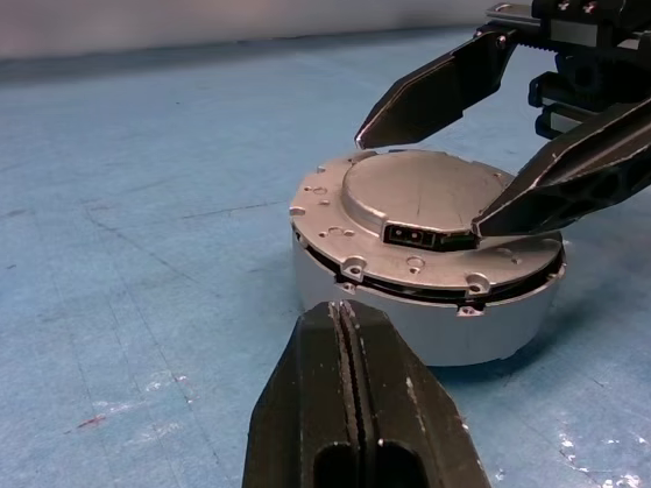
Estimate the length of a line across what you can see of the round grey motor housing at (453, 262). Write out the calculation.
True size ≈ 8.6 cm
Opposite edges: (299, 191), (549, 306)
Size in the image = √((549 − 299)² + (306 − 191)²) = 275 px
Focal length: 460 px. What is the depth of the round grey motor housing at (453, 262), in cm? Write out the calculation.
Distance from the camera = focal length × true size ÷ size in the image = 460 × 8.6 ÷ 275 = 14.4 cm
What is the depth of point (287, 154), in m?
0.282
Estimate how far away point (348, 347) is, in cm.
7.8
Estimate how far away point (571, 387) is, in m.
0.145
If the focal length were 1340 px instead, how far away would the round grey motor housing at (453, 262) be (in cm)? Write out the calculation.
Distance from the camera = focal length × true size ÷ size in the image = 1340 × 8.6 ÷ 275 = 41.9 cm
